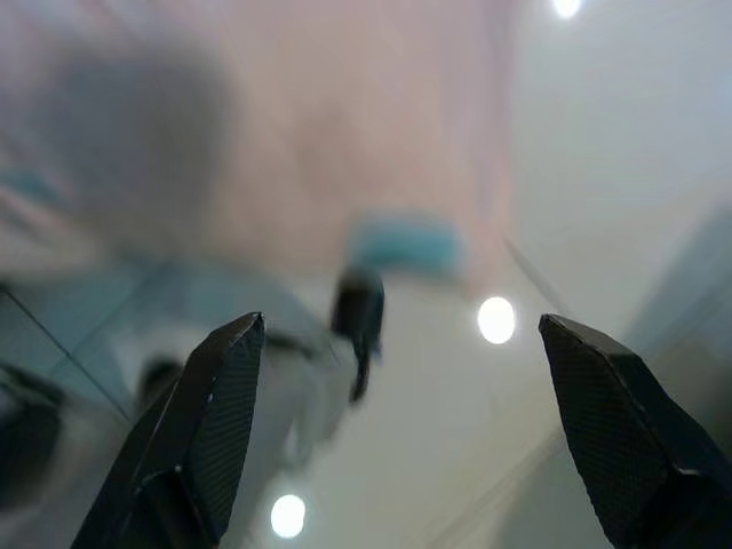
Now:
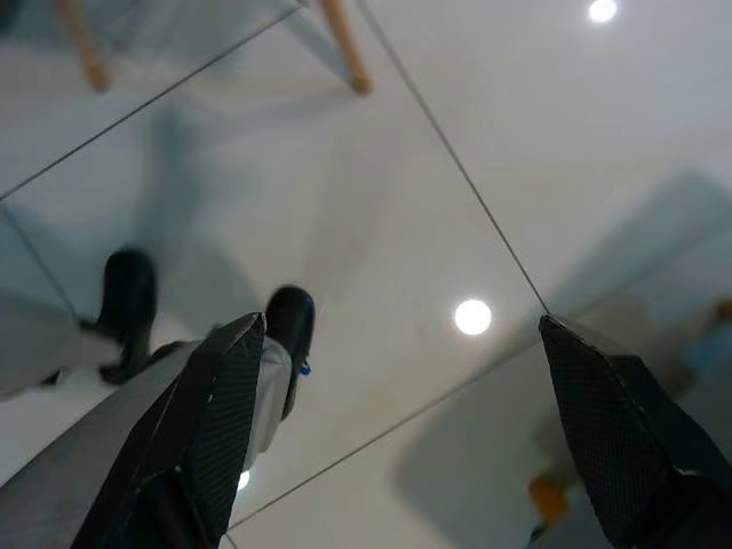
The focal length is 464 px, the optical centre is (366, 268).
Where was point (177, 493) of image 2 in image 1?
on the gripper
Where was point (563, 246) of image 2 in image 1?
[613, 304]
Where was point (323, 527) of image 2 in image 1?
out of view
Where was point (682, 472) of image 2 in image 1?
on the gripper
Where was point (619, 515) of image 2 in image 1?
on the gripper
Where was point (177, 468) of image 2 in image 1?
on the gripper
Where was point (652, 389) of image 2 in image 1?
on the gripper
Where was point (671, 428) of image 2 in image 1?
on the gripper
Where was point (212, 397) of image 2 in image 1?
on the gripper
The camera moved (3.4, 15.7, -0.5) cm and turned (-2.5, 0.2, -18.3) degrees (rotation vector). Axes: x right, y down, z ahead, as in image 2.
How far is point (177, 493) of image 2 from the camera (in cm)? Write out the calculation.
Match in image 1: it moves with the camera, so can't triangulate
Depth ≈ 6.9 cm
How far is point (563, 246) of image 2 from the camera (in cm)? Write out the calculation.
Match in image 1: (613, 304)
Lens distortion: small
Without the rotation = (613, 304) rotated by (2.5, -0.2, 18.3) degrees = (589, 359)
Shift in y = 359 − 246 = 113 px
Pixels from centre = 359 − 268 = 91 px
Depth = (focal length × move down − pixels from centre × move ahead) / shift = (464 × 15.7 − 91 × (-0.5)) / 113 = (7284.8 − (-45.5)) / 113 = 7330.3 / 113 = 64.9 cm
